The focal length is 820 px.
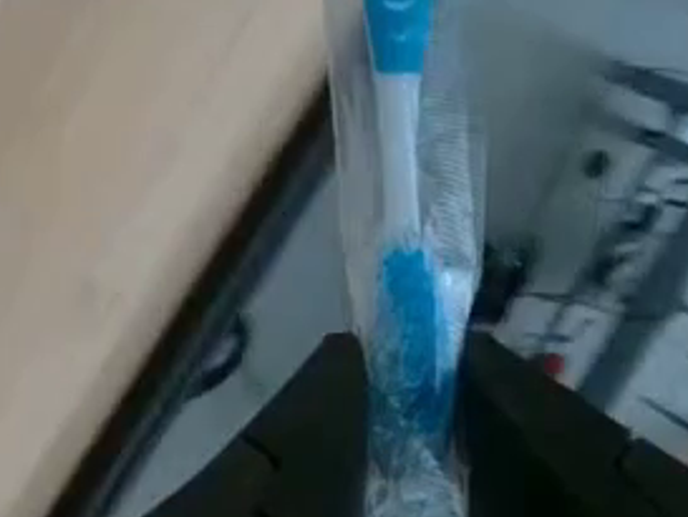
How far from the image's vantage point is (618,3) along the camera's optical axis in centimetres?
245.2

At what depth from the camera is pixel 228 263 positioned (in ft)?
1.29

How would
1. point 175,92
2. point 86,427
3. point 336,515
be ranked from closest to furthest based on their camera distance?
point 336,515 → point 175,92 → point 86,427

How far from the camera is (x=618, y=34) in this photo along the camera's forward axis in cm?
254.5

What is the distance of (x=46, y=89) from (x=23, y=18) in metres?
0.03

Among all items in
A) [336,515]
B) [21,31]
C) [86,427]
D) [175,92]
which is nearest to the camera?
[336,515]

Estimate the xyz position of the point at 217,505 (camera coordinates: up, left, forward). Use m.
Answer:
(-0.019, 0.010, 0.062)

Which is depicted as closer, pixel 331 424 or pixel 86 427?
pixel 331 424

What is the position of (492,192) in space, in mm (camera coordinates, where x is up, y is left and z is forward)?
(196, -438, 2424)

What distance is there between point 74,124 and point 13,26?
0.154 ft

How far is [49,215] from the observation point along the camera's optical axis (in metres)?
0.32

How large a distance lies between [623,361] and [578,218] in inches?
26.49

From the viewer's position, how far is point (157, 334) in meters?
0.40

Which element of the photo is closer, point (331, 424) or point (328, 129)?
point (331, 424)

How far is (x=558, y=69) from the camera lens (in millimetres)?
2365

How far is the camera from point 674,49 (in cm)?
291.4

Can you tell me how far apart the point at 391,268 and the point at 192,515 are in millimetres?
52

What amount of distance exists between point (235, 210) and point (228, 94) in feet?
0.21

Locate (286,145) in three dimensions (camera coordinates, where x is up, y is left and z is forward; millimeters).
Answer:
(56, 29, 398)

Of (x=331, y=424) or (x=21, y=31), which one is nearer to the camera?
(x=331, y=424)

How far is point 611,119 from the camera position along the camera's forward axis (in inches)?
110.45

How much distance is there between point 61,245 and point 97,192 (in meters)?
0.03

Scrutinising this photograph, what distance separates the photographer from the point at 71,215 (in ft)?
1.07
